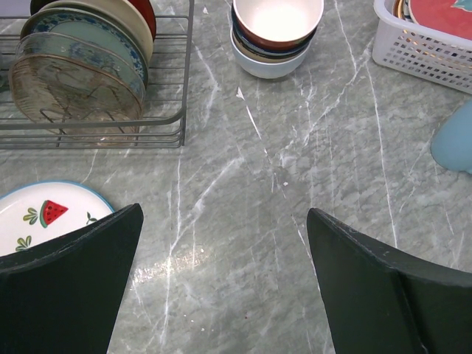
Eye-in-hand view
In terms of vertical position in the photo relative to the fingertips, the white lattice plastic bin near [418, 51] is further up.
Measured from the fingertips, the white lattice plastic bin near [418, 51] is 42cm away.
